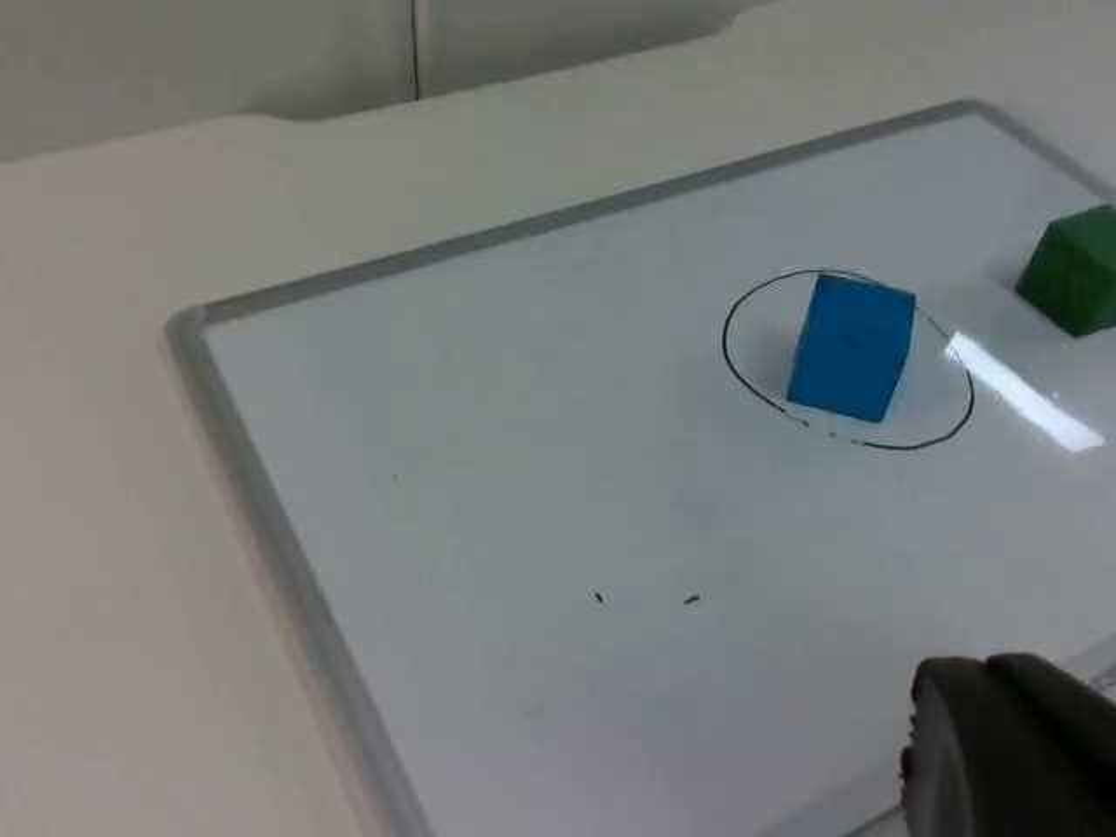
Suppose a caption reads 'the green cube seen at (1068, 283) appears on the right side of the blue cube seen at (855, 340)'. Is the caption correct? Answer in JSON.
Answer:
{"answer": "yes"}
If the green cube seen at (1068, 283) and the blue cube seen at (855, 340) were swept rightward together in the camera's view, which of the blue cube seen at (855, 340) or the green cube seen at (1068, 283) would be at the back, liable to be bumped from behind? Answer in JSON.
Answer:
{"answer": "the blue cube"}
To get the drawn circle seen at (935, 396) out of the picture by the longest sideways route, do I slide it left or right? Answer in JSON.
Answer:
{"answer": "left"}
